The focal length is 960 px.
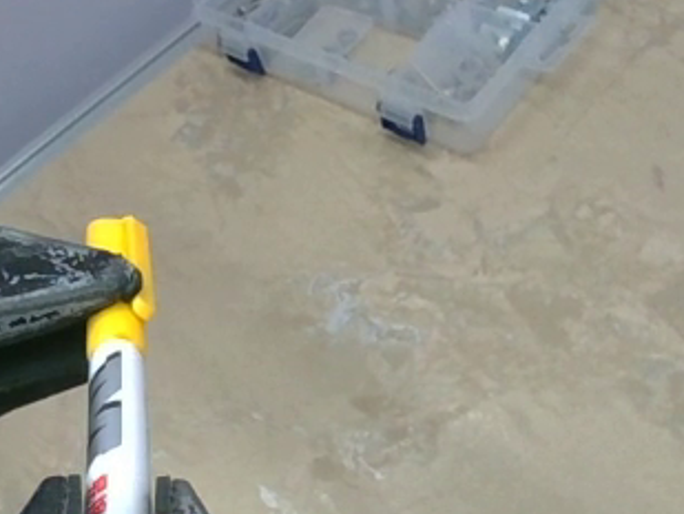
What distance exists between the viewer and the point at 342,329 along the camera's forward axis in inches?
19.33

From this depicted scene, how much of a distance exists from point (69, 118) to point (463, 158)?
0.262 meters

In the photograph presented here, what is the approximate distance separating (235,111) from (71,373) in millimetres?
428

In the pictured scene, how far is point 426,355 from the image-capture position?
0.476 metres

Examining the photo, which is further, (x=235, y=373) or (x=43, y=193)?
(x=43, y=193)

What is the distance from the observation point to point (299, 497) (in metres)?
0.441

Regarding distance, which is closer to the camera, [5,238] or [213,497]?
[5,238]

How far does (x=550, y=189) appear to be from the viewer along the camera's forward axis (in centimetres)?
52.4

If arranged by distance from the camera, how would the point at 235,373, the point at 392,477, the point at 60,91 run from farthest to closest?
the point at 60,91
the point at 235,373
the point at 392,477

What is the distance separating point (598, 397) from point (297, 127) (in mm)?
232

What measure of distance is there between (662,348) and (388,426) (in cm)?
12.4

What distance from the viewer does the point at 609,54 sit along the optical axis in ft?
1.877

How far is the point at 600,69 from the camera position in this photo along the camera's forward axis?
56.6 centimetres

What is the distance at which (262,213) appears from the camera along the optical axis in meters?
0.543

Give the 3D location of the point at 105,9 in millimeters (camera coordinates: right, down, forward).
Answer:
(-162, -168, 651)

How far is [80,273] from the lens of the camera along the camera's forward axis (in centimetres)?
17.6

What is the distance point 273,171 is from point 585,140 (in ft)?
0.537

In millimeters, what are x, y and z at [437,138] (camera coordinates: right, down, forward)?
(48, -63, 546)

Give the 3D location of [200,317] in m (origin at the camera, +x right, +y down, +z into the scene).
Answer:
(-0.076, 0.032, 0.508)

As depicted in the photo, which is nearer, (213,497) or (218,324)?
(213,497)

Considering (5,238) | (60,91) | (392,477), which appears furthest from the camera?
(60,91)

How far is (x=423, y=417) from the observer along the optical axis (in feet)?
1.500

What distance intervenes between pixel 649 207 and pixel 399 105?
0.133m
